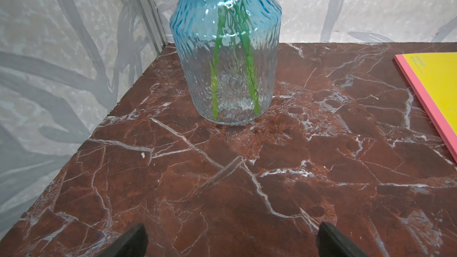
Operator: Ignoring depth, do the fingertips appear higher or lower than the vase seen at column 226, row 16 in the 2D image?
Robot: lower
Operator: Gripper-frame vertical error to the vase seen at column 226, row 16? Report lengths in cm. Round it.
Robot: 11 cm up
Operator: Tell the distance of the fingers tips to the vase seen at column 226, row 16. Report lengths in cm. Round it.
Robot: approx 16 cm
